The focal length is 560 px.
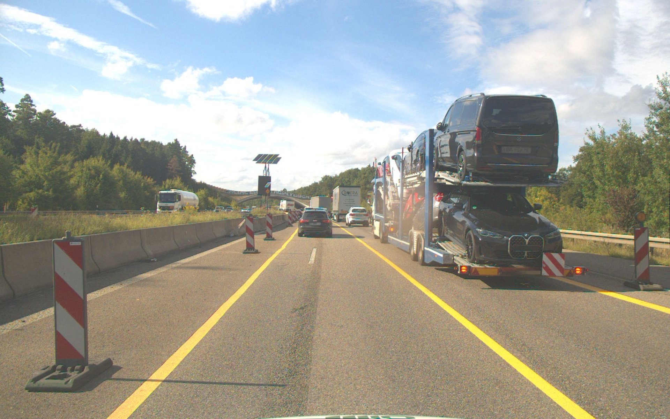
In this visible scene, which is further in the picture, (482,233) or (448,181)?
(448,181)

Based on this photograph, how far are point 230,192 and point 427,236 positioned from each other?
7.34 m

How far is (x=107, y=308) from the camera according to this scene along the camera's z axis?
5.28 metres

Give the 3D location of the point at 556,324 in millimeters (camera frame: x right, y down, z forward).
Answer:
(2946, 1537, 7699)

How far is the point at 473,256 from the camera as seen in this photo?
12.0 m

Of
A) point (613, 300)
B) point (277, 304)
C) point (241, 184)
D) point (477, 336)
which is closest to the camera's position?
point (477, 336)

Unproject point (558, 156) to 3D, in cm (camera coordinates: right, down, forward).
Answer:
(438, -95, 1133)

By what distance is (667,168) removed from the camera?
34411mm

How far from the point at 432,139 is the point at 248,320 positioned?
799cm

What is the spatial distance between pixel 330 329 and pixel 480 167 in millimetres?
5531

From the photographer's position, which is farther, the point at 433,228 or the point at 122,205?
the point at 122,205

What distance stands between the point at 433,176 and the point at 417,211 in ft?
17.1

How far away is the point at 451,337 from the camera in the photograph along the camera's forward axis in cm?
689

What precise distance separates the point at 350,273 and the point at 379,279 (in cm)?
99

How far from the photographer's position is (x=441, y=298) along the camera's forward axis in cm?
986

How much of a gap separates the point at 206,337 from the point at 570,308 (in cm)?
581

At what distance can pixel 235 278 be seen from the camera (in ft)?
40.1

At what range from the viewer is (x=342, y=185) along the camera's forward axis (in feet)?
213

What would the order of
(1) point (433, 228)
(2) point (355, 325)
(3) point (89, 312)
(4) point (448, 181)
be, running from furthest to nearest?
1. (1) point (433, 228)
2. (4) point (448, 181)
3. (2) point (355, 325)
4. (3) point (89, 312)

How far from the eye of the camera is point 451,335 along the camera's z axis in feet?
22.9

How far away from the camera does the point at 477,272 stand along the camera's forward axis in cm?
1063

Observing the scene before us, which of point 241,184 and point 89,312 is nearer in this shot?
point 89,312

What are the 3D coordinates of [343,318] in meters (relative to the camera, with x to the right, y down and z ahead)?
(0.04, 1.52, 8.00)
